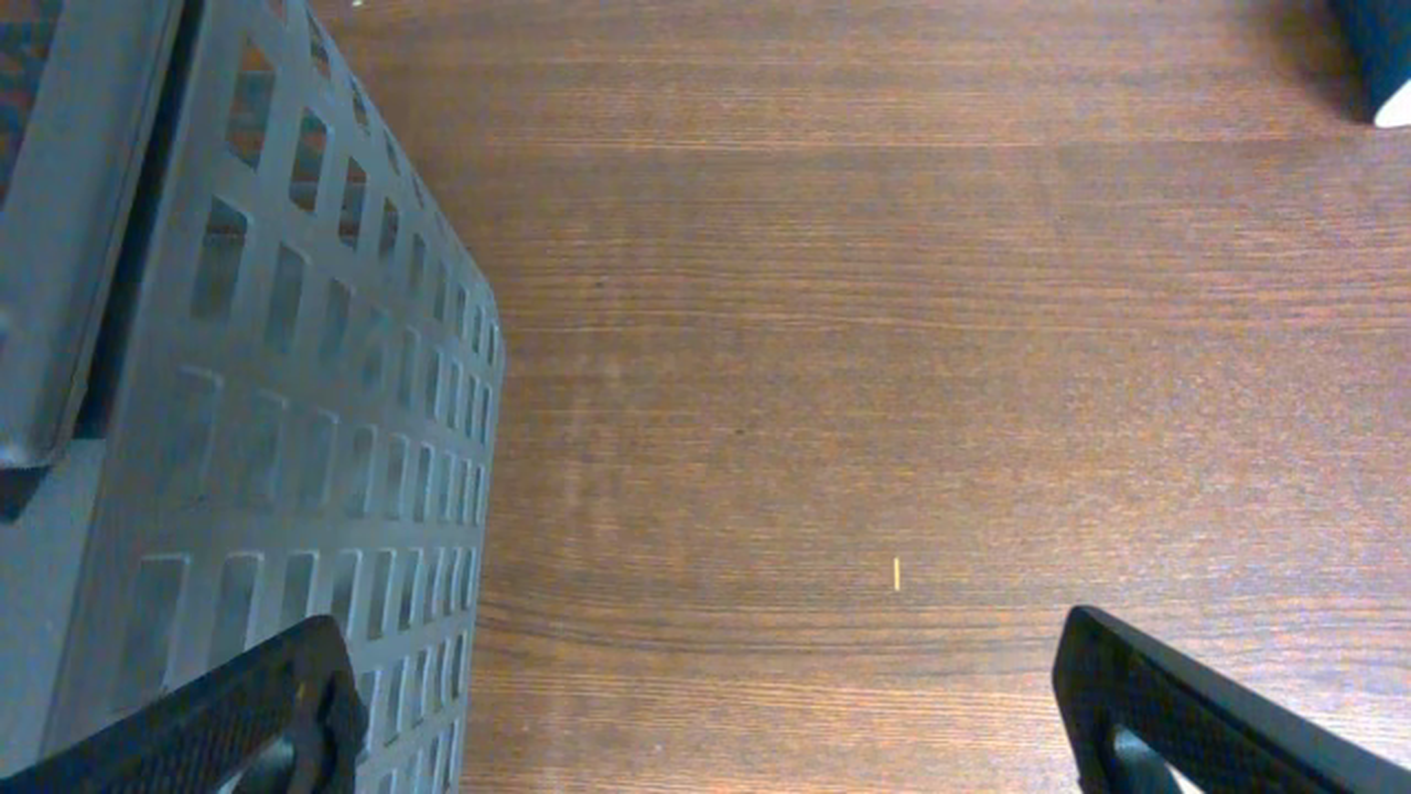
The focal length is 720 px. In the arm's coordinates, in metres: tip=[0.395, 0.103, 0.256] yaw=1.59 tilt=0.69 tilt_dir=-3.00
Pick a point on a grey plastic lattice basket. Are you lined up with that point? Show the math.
Grey plastic lattice basket: at (292, 492)
Where the gripper would land, going straight down: (761, 590)
Error right in the image ≈ -0.107 m
Error up in the image ≈ 0.028 m
Image right, in the arm's axes = (cos(yaw), sin(yaw)) = (cos(1.59), sin(1.59)) = (-0.019, 1.000)
Image up, in the arm's axes = (-sin(yaw), cos(yaw)) = (-1.000, -0.019)
Move = error right · image right + error up · image up = -0.107 · (-0.019, 1.000) + 0.028 · (-1.000, -0.019) = (-0.026, -0.108) m
New position = tip + move = (0.395, 0.103) + (-0.026, -0.108) = (0.369, -0.005) m
Distance to move = √((-0.026)² + (-0.108)²) = 0.111 m
Lined up (within 0.02 m)? 0.111 ≥ 0.02, so no
